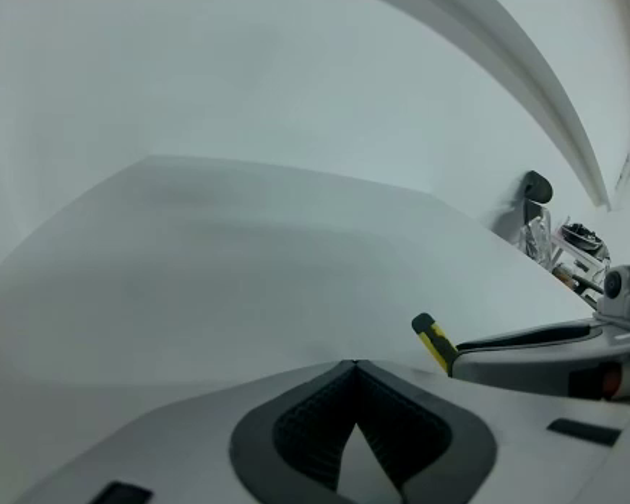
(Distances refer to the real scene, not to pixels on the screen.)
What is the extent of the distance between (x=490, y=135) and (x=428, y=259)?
0.874 m

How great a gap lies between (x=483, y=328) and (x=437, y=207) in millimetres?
522

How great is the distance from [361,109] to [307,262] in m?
0.577

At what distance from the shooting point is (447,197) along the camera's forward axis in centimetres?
83.0

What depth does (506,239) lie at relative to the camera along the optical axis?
112.1 cm

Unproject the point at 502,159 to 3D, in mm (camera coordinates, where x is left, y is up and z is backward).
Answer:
(-886, 464, -775)

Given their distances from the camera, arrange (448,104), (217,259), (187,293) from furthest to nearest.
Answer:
(448,104) > (217,259) > (187,293)

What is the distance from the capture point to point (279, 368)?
0.452 feet

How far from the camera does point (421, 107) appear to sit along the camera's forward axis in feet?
1.978

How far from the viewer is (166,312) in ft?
0.518

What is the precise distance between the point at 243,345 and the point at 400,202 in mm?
526

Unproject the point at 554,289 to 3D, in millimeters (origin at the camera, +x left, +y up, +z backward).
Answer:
(-495, -80, -290)

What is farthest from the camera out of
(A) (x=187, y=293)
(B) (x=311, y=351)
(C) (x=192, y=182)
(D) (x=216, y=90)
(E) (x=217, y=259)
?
(D) (x=216, y=90)

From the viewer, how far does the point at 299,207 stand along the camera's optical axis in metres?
0.382

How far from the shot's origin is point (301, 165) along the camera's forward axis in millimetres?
647

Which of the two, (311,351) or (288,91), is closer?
(311,351)

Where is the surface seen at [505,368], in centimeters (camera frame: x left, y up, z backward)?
(-9.0, -5.8, -7.3)

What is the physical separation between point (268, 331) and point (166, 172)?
0.450 m

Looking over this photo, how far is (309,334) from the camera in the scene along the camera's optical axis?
166 millimetres

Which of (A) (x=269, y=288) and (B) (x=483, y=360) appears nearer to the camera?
(B) (x=483, y=360)

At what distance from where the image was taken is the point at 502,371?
0.074m

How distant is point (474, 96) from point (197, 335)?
105.2 centimetres

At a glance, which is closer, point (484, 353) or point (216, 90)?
point (484, 353)
